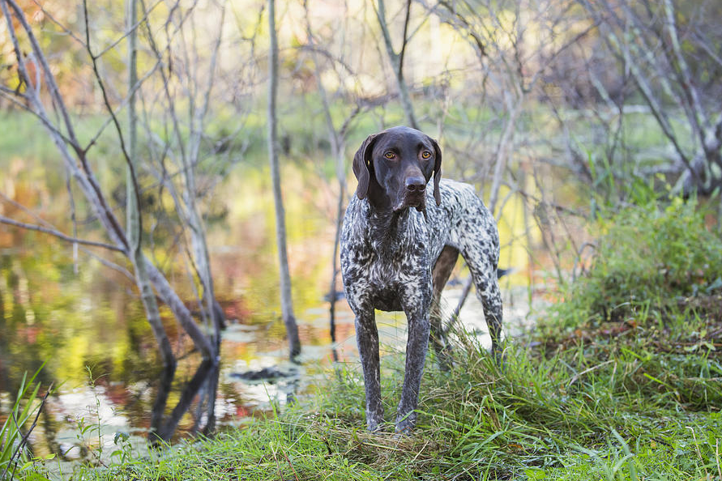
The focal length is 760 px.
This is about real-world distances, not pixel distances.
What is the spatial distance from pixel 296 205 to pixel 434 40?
4.71 meters

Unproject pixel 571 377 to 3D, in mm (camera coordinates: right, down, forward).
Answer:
(1207, 787, 4341)

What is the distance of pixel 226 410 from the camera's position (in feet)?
17.0

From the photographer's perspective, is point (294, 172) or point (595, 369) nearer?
point (595, 369)

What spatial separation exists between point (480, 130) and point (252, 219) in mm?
5286

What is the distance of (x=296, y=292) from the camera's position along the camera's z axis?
828 cm

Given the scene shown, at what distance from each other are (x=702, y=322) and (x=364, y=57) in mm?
6066

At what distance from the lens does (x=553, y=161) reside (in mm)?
10099

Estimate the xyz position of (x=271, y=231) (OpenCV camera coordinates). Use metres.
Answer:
(-1.37, -0.13, 11.62)

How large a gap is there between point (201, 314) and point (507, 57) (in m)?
3.78

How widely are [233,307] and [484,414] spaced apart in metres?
4.55

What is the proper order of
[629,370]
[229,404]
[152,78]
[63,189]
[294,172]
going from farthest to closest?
[294,172] > [63,189] > [152,78] > [229,404] > [629,370]

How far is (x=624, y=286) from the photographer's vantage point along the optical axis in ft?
19.4

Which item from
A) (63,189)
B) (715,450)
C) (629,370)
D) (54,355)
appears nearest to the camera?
(715,450)

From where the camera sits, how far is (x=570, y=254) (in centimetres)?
765

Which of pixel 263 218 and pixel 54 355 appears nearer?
pixel 54 355

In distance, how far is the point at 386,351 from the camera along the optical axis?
14.1ft

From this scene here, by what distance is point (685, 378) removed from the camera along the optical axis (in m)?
4.28

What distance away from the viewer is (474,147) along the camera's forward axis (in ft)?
22.9

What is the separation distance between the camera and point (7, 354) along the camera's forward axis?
20.7 feet

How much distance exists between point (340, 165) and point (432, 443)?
11.9 feet

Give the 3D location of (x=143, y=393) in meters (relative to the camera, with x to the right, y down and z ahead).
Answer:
(-1.59, 1.12, 5.53)

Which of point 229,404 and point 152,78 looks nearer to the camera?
point 229,404
